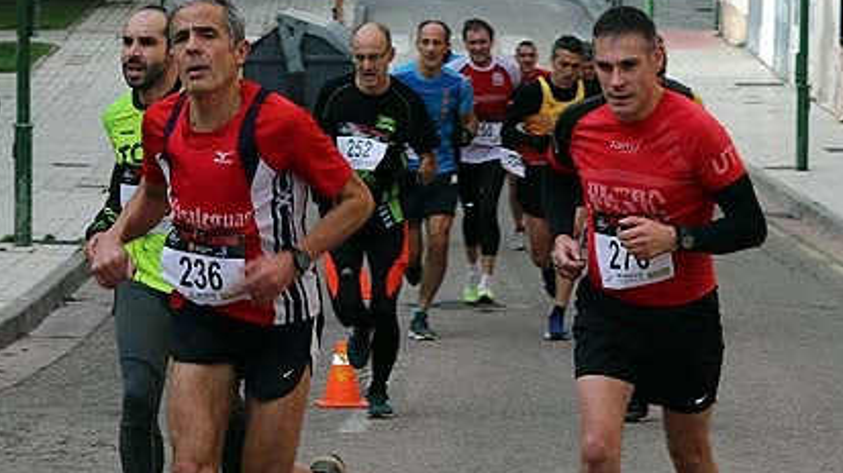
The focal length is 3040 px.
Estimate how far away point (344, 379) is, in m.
14.734
